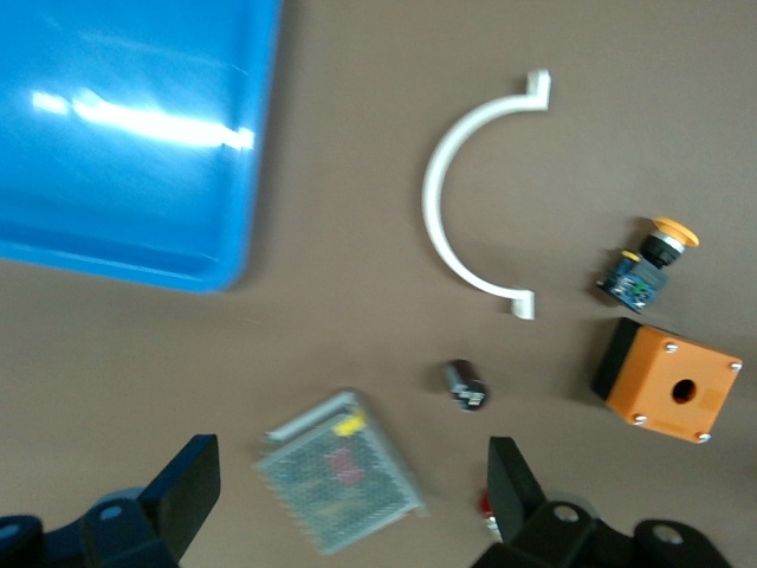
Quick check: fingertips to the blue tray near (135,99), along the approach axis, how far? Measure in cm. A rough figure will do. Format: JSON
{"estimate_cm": 21}

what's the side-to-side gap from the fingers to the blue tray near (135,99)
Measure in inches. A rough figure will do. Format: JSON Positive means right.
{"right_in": -7}

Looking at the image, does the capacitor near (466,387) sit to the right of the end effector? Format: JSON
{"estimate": true}

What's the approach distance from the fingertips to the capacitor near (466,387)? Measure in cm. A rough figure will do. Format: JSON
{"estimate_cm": 21}

